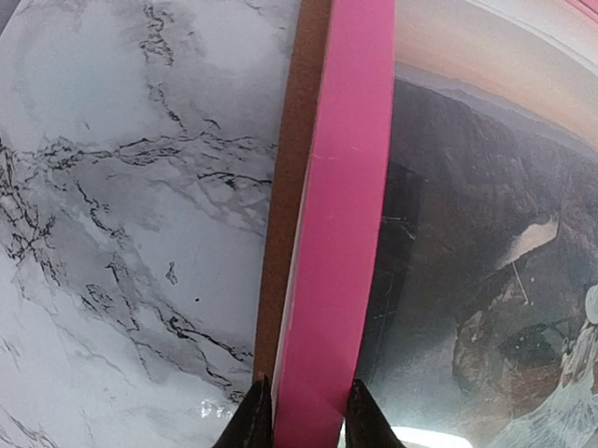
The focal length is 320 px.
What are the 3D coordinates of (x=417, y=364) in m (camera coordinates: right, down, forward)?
(0.044, 0.053, 0.111)

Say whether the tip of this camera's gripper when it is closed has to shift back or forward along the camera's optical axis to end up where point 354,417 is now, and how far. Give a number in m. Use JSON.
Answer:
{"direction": "back", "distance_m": 0.023}

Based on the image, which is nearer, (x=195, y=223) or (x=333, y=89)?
(x=333, y=89)

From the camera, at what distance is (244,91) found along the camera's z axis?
0.111 meters

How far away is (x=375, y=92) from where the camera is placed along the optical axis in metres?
0.080

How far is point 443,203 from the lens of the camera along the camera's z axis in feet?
0.369

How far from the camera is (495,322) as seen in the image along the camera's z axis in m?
0.112

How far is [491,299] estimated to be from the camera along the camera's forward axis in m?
0.112

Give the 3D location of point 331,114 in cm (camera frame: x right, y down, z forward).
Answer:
(0.7, -3.1, 8.0)

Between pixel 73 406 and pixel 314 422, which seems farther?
pixel 73 406

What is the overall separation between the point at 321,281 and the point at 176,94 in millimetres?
91

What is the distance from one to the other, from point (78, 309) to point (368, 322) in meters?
0.118

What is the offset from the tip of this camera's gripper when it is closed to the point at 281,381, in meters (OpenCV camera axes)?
(-0.007, -0.012, -0.014)

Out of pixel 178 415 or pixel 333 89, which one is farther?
pixel 178 415

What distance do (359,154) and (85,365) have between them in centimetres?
13.7

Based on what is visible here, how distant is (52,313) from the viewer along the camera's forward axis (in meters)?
0.105

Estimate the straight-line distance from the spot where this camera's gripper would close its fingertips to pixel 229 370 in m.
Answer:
0.033

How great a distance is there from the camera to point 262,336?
4.29 inches

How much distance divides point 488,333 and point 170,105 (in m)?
0.159

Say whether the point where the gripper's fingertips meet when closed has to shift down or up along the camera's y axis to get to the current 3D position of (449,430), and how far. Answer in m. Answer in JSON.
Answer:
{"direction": "down", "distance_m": 0.036}

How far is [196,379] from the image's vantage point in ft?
0.353

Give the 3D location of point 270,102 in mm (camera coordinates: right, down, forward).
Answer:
(-13, -48, 111)

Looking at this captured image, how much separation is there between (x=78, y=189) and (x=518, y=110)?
19.6 centimetres

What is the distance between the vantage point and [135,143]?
0.108 meters
